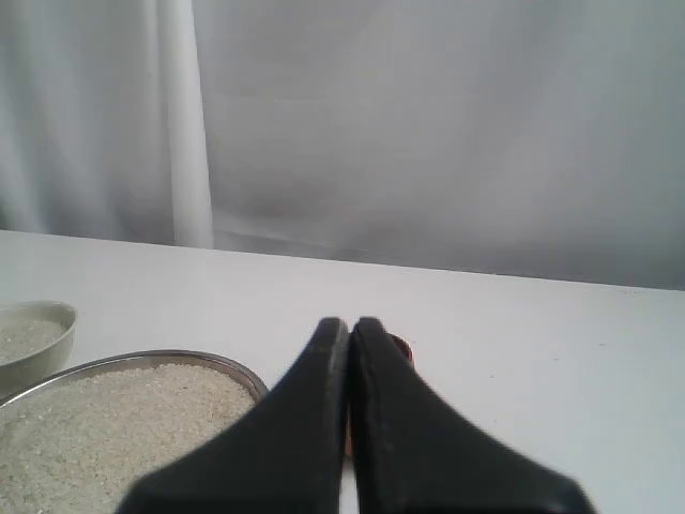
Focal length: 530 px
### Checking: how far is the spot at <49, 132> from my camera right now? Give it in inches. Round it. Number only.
36

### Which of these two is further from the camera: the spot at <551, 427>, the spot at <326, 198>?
spot at <326, 198>

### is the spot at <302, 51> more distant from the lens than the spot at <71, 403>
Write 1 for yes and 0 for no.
1

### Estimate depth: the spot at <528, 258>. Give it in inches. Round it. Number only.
32

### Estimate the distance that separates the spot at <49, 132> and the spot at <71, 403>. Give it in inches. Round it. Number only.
26

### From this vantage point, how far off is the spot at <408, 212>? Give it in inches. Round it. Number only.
33

